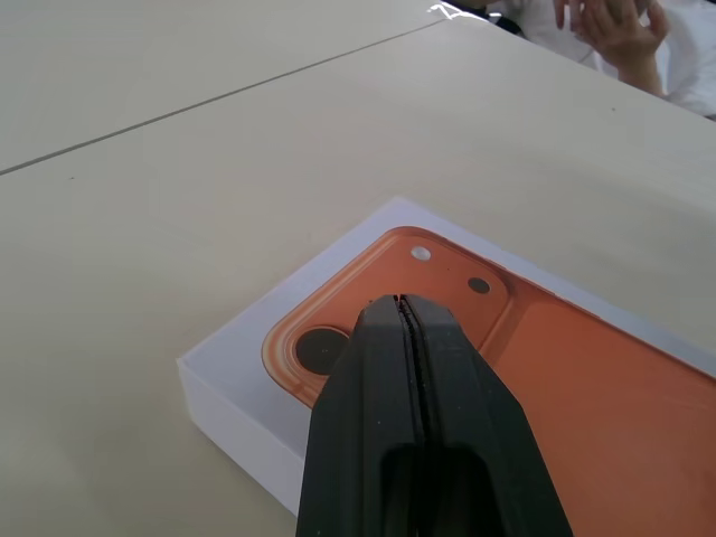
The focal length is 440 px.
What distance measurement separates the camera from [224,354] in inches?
4.17

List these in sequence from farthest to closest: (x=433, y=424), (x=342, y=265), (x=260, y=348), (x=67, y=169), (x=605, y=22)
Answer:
(x=605, y=22) → (x=67, y=169) → (x=342, y=265) → (x=260, y=348) → (x=433, y=424)

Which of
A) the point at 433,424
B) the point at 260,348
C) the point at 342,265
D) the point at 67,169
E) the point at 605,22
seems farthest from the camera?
the point at 605,22

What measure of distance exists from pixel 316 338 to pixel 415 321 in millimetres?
39

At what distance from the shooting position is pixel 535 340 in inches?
4.98

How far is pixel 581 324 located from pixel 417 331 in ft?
0.272

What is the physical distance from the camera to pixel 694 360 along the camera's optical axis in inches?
5.13

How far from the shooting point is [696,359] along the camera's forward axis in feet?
0.429

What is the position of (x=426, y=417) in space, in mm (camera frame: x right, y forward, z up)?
(10, 62, -21)

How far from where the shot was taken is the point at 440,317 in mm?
82

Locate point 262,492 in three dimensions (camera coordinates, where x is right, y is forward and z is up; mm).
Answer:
(-24, 111, -56)

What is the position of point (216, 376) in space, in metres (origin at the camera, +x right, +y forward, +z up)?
(-0.033, 0.101, -0.024)

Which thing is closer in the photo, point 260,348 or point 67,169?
point 260,348

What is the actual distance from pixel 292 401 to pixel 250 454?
0.019 metres

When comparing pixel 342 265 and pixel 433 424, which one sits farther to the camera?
pixel 342 265

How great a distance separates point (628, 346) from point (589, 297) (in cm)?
1.9

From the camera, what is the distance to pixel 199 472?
110 mm

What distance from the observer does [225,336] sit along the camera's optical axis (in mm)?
110

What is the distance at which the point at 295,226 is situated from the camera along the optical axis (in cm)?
18.4

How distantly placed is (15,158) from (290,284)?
134mm

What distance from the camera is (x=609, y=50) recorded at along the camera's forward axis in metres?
0.614

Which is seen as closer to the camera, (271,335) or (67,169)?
(271,335)
